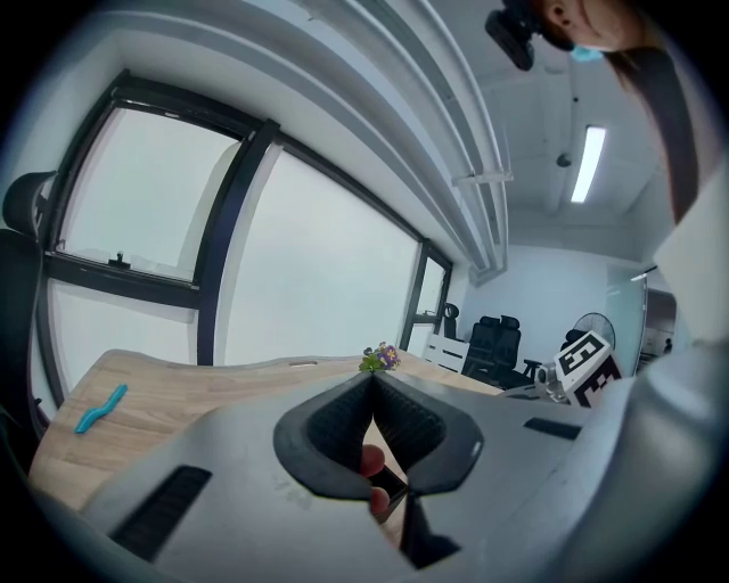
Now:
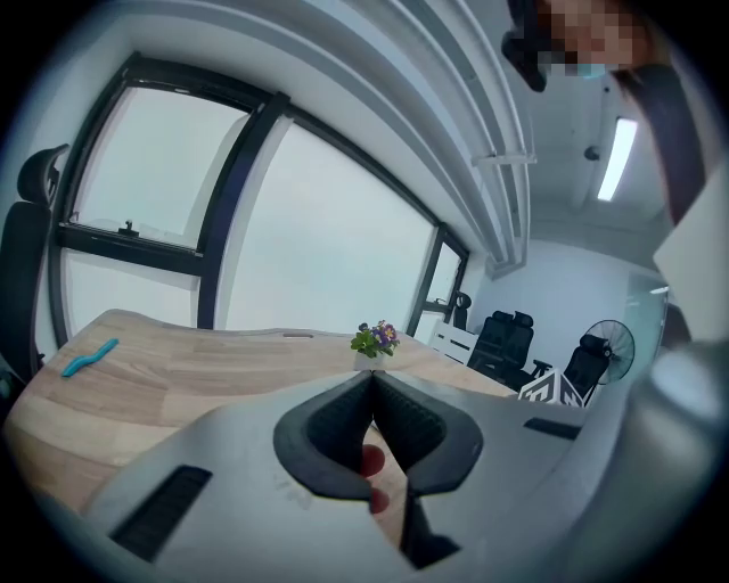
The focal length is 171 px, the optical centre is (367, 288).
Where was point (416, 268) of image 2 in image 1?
[404, 283]
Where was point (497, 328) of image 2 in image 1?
[485, 333]
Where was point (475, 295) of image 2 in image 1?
[462, 304]
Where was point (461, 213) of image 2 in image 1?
[443, 228]
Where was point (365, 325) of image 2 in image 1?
[369, 349]
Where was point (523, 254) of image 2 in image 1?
[504, 260]
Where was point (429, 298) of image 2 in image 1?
[419, 311]
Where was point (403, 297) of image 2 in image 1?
[394, 314]
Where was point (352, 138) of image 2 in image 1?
[340, 164]
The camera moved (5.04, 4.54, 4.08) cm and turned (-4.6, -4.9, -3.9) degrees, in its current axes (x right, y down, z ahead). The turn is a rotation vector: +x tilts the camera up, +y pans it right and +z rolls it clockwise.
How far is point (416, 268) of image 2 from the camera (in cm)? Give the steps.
Match in image 1: (404, 283)
Lens distortion: small
With the camera's turn undone = (404, 283) rotated by (4.6, 4.9, 3.9) degrees = (421, 272)
Shift in x = 421 - 416 = 5 px, too small to triangulate
Estimated depth ≈ 161.8 cm
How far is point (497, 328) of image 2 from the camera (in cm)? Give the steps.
Match in image 1: (485, 333)
Lens distortion: too large to triangulate
Estimated depth ≈ 216.7 cm
